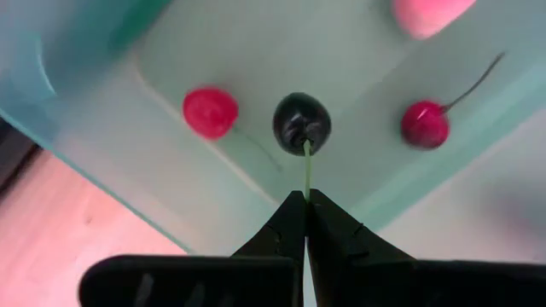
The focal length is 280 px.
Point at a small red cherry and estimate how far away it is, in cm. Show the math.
Location: (209, 105)
Edge pixels: (184, 99), (233, 123)
Span in pixels = √((233 - 184)² + (123 - 99)²) = 55 px
True span ≈ 2.5 cm
Depth = focal length · true span / span in pixels = 280 · 2.5 / 55 = 12.7 cm
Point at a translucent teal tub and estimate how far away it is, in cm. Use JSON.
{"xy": [105, 60], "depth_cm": 13.0}
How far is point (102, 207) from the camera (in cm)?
15.8
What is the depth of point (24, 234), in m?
0.162
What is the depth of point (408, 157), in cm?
15.2
